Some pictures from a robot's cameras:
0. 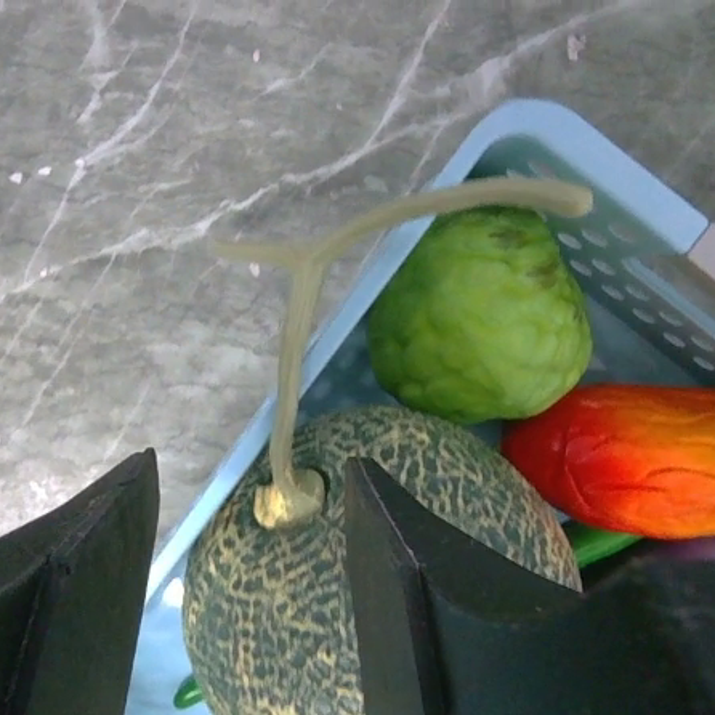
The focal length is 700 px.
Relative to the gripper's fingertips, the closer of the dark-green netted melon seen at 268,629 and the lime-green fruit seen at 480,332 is the dark-green netted melon.
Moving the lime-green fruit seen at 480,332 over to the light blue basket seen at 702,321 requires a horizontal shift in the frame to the right.
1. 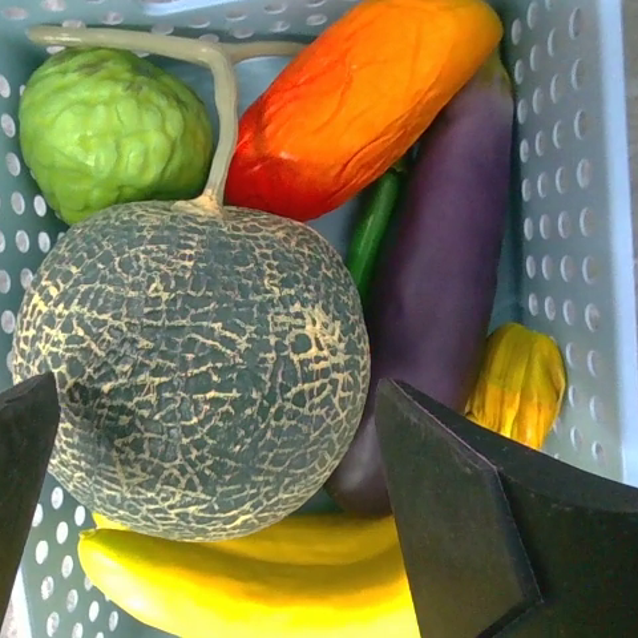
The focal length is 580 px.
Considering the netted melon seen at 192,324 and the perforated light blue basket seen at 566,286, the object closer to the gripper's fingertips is the netted melon.
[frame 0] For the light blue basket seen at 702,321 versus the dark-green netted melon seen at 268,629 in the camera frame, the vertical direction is up.
